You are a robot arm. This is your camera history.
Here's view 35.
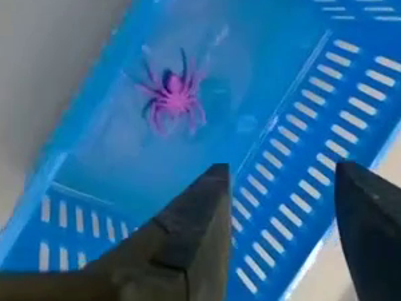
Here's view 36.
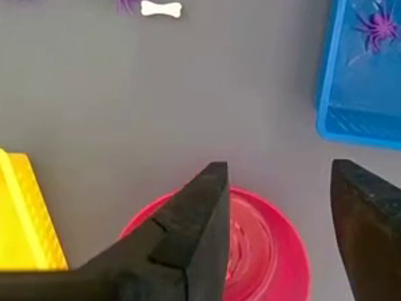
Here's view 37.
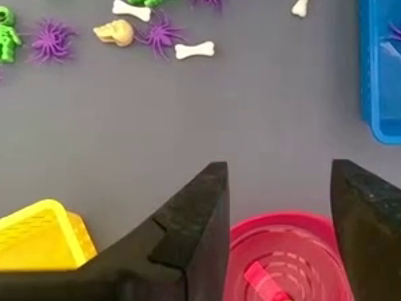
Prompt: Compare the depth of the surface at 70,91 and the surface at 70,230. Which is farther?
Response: the surface at 70,91

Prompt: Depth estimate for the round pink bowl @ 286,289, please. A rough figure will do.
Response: 0.27 m

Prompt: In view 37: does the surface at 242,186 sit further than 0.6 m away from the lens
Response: nope

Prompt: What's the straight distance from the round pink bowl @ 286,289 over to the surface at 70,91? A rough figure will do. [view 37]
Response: 0.18 m

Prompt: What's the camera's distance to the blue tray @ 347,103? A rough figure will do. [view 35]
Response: 0.18 m

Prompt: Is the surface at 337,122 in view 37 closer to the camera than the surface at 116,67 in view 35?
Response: nope

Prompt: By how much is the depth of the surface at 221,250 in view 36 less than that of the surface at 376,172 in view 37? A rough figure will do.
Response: 0.18 m

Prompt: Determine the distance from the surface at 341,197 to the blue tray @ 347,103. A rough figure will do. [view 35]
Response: 0.10 m

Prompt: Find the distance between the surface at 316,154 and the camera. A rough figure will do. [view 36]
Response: 0.29 m

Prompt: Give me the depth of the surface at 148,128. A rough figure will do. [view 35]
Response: 0.19 m

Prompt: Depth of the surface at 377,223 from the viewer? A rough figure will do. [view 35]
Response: 0.08 m

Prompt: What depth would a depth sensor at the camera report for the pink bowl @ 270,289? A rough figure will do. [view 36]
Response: 0.30 m

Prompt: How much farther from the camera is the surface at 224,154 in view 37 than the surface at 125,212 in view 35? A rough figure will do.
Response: 0.08 m

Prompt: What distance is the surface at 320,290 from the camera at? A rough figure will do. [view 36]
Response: 0.30 m

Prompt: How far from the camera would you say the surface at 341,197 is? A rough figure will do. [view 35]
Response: 0.10 m

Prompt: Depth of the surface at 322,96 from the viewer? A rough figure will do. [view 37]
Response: 0.27 m

